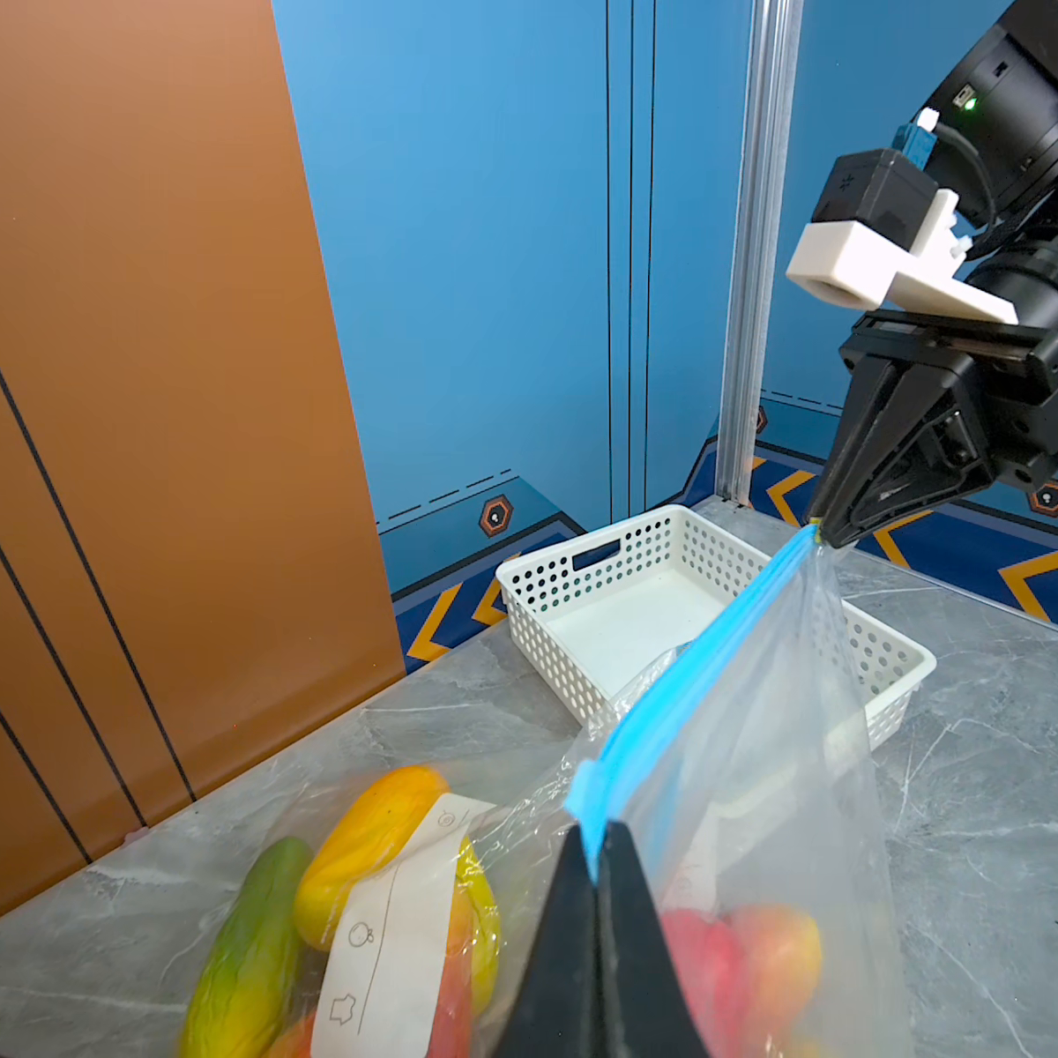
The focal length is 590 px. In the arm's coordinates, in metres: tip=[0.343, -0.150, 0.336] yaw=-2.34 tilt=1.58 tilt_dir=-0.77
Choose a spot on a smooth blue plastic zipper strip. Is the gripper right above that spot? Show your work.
Smooth blue plastic zipper strip: at (611, 777)
Going straight down, the gripper lands at: (603, 854)
Offset right in the image ≈ 0.001 m
Offset up in the image ≈ 0.000 m
Image right, in the arm's axes = (cos(yaw), sin(yaw)) = (cos(-2.34), sin(-2.34)) = (-0.696, -0.718)
Image up, in the arm's axes = (-sin(yaw), cos(yaw)) = (0.718, -0.696)
Move = offset right × image right + offset up × image up = 0.001 × (-0.696, -0.718) + 0.000 × (0.718, -0.696) = (-0.001, -0.001) m
New position = tip + move = (0.343, -0.150) + (-0.001, -0.001) = (0.342, -0.151) m
Length of the move = √((-0.001)² + (-0.001)²) = 0.001 m
Lined up (within 0.02 m)? 0.001 < 0.02, so yes
